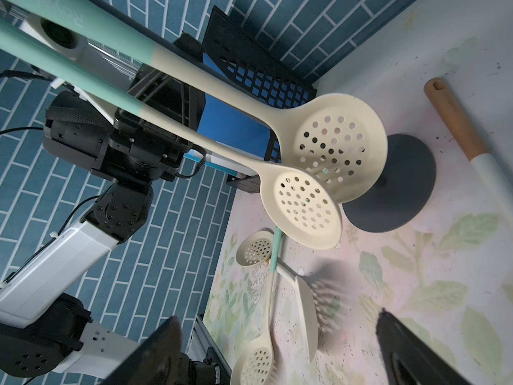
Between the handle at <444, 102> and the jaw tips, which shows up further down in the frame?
The jaw tips.

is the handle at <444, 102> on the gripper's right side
Yes.

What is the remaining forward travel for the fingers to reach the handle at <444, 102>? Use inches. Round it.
9

